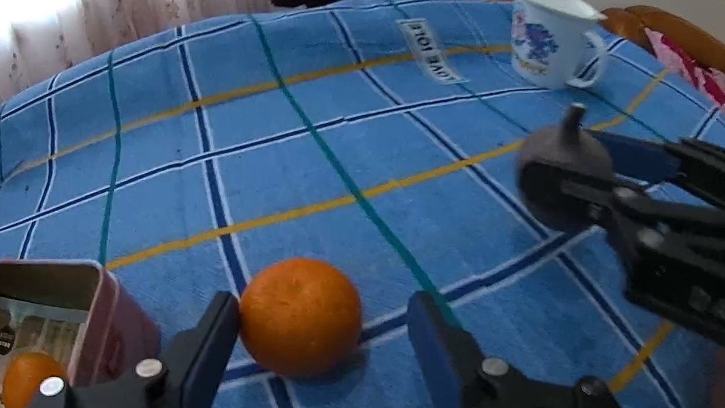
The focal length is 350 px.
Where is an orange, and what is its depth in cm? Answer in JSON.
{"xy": [300, 315], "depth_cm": 11.1}
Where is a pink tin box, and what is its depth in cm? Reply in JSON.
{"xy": [115, 323], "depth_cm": 11.1}
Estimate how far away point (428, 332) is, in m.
0.094
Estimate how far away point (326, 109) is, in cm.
26.9
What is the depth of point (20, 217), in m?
0.212
